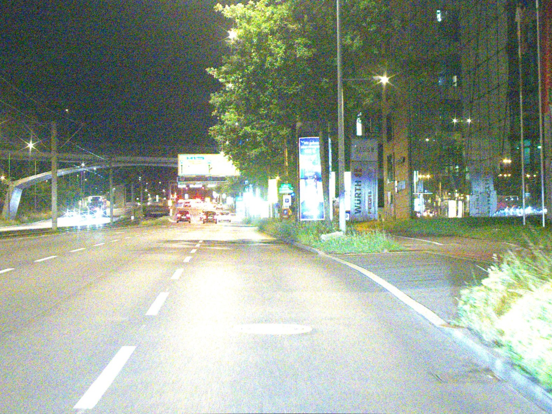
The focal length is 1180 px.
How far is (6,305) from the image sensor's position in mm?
14906

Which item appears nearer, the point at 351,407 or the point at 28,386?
the point at 351,407

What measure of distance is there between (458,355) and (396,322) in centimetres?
267

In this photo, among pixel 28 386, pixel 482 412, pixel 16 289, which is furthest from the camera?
pixel 16 289

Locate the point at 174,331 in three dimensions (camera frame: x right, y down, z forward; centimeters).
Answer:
(-107, 129, 1239)

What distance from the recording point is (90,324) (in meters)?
13.0

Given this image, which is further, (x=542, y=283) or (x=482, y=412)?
(x=542, y=283)

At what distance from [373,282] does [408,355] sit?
8.44 meters

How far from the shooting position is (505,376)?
374 inches

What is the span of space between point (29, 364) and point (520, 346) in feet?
13.4

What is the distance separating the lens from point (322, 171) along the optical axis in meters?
48.9

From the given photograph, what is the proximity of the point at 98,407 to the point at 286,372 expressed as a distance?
2032mm

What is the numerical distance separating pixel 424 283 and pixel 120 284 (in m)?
4.80

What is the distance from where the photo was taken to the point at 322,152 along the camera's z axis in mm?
49019

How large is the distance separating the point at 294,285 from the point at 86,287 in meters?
3.21

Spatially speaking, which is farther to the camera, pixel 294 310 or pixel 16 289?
pixel 16 289

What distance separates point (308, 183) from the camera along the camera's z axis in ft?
191

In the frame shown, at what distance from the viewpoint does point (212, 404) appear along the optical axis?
832 cm

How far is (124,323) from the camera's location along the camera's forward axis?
13.1 meters

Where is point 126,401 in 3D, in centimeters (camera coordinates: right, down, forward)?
(-107, 138, 847)

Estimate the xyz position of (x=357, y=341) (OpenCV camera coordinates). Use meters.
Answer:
(0.81, 1.33, 11.76)

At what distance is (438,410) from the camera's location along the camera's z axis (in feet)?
26.8

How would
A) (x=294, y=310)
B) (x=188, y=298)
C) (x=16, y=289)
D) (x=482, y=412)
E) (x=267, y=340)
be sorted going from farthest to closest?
(x=16, y=289)
(x=188, y=298)
(x=294, y=310)
(x=267, y=340)
(x=482, y=412)
